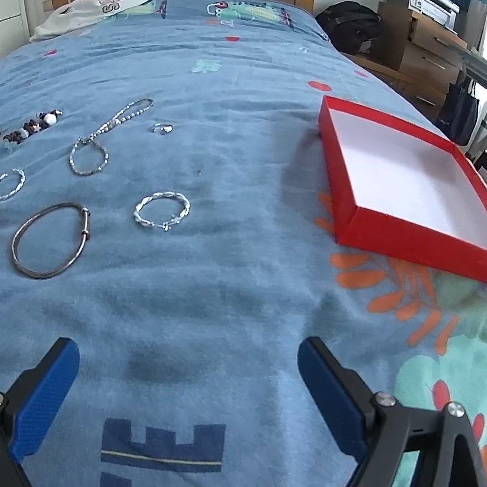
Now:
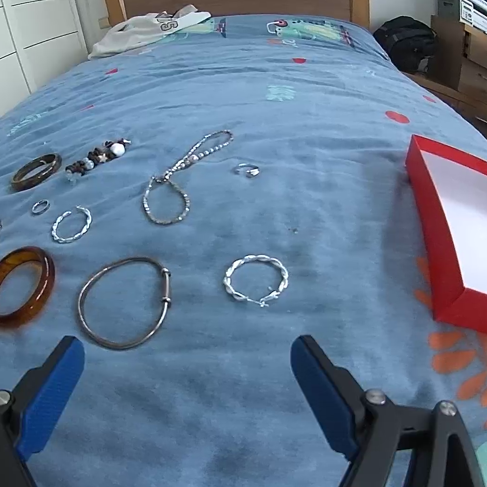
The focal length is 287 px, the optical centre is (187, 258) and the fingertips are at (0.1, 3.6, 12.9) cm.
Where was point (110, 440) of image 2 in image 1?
[37, 356]
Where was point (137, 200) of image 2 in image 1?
[65, 158]
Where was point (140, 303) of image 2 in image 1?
[63, 238]
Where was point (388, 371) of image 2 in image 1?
[287, 281]
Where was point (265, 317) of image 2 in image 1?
[168, 238]
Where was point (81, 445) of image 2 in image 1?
[12, 365]
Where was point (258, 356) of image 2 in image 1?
[163, 270]
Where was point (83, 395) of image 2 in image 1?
[14, 321]
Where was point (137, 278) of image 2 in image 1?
[61, 220]
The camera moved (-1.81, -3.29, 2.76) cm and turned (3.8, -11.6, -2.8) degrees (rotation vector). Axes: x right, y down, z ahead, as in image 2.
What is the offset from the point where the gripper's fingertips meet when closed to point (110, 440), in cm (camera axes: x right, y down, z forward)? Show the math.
Match in image 1: (37, 356)
Lens distortion: too large to triangulate
Depth by eye ≈ 12.4 cm
Right of the camera ≈ -4.0 cm
Down from the camera ≈ 9.5 cm
From the fingertips = (right, down, depth) - fingertips = (-4.0, 9.5, 12.4) - (0.1, 3.6, 12.9) = (-4.1, 5.9, -0.5) cm
Would closing now pinch that exact spot? no
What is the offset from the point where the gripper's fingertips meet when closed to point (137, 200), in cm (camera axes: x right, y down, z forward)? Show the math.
Match in image 1: (65, 158)
Lens distortion: too large to triangulate
Depth by eye ≈ 24.2 cm
Right of the camera ≈ -4.3 cm
Down from the camera ≈ -5.1 cm
From the fingertips = (right, down, depth) - fingertips = (-4.3, -5.1, 24.2) - (0.1, 3.6, 12.9) = (-4.4, -8.7, 11.3) cm
Would closing now pinch that exact spot? no
